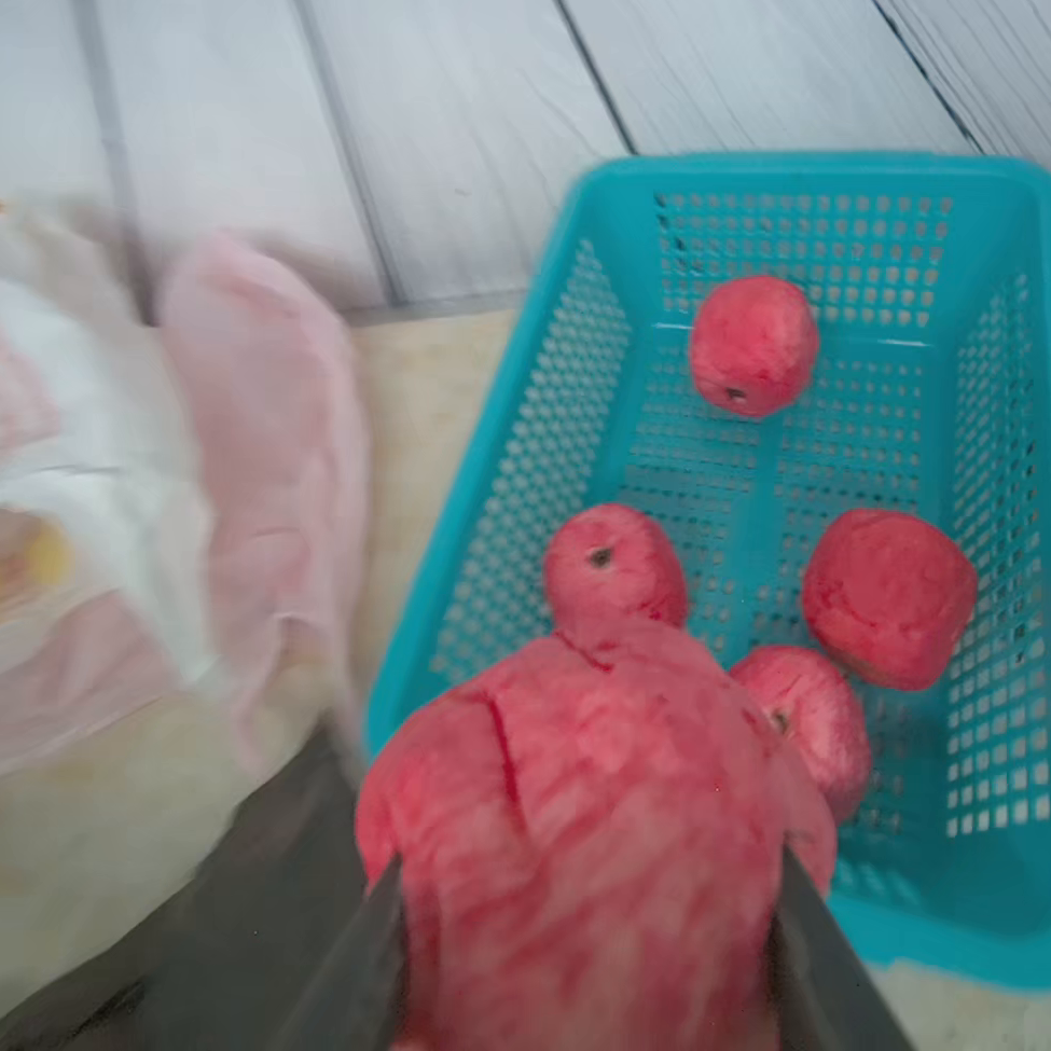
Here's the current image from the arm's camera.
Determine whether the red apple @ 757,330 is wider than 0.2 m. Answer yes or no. no
